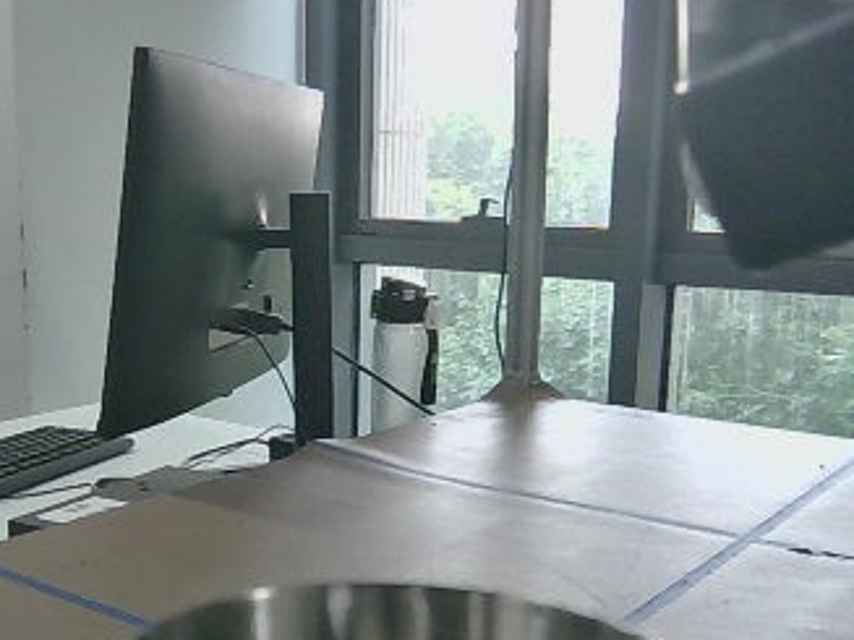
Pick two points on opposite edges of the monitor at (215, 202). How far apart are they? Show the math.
Real span: about 31.3 cm
Endpoints: (196, 407), (229, 69)
Span in the image = sqrt((229 - 196)^2 + (407 - 69)^2) = 340 px
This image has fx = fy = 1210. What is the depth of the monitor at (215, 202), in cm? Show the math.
Depth = focal length * real span / span in the image = 1210 * 31.3 / 340 = 111.4 cm
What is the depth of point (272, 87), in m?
1.197
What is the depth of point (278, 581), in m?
0.780
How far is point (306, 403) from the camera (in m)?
1.228
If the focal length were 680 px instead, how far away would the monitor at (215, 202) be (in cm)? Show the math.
Depth = focal length * real span / span in the image = 680 * 31.3 / 340 = 62.6 cm
